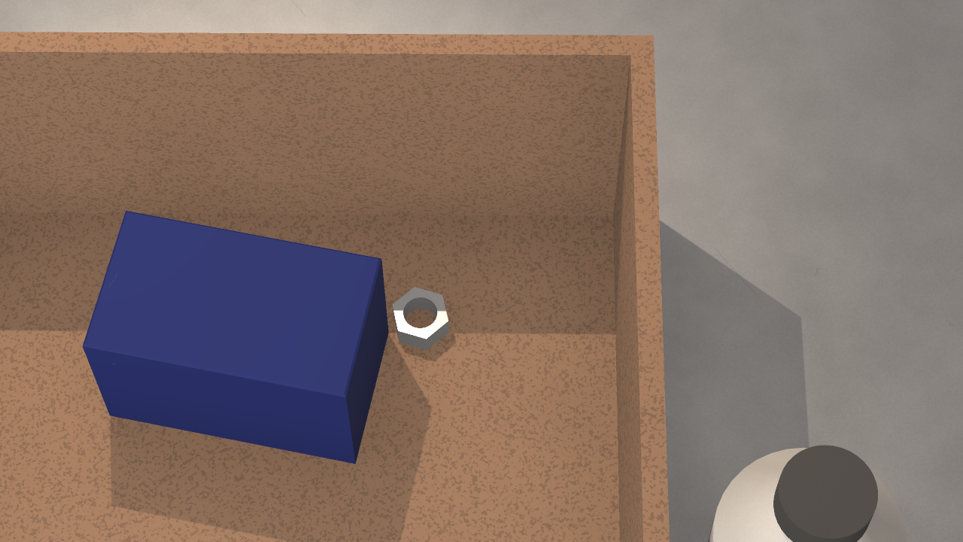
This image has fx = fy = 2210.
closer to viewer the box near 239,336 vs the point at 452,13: The box near 239,336
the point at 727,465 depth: 32 inches
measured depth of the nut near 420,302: 33 inches
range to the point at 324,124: 31 inches
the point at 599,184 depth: 33 inches
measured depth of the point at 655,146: 29 inches
